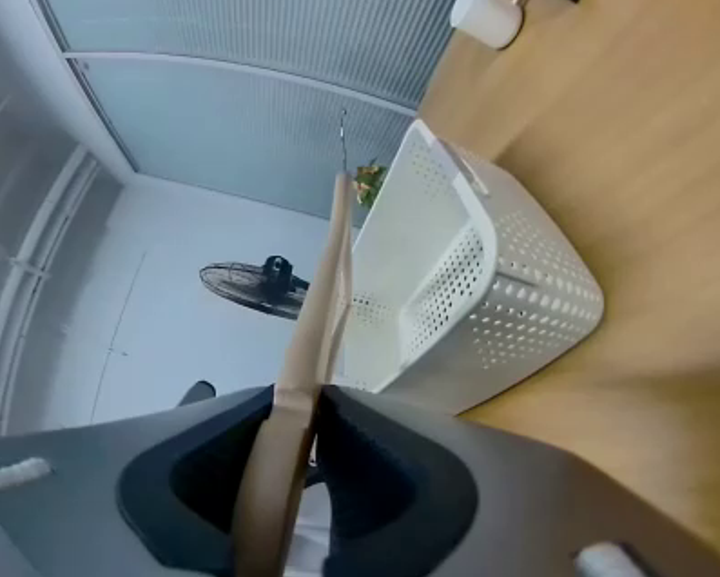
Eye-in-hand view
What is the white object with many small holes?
A plastic laundry basket
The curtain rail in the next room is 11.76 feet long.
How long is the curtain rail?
11.76 feet
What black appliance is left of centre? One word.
Fan
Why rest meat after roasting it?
Resting lets the juices settle back through the meat, so less is lost when it is cut.
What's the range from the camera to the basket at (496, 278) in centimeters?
14.2 cm
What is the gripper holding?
The gripper is holding a wooden clothes hanger between its fingers.
